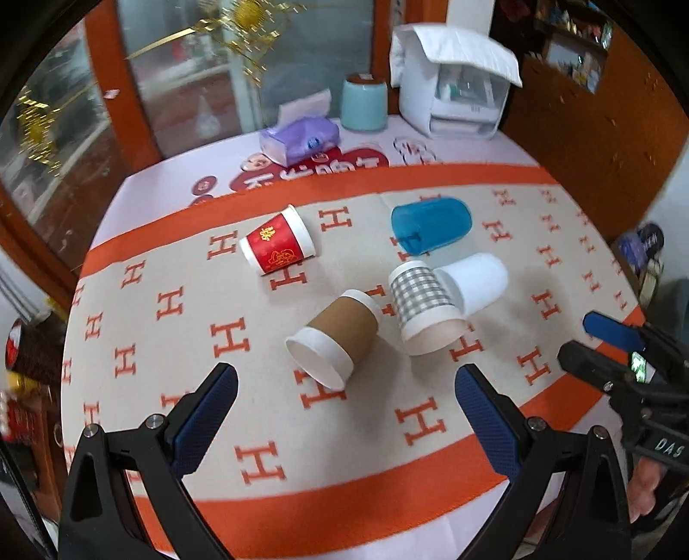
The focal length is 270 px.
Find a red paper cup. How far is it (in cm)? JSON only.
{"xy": [277, 245], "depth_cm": 29.5}
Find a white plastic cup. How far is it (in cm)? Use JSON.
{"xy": [476, 282], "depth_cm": 26.9}
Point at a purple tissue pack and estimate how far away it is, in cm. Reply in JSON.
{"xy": [301, 140], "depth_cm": 43.7}
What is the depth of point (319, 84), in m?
0.530
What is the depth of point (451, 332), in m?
0.267
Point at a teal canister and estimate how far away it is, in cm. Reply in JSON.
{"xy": [364, 103], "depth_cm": 47.3}
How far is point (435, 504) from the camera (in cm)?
19.7
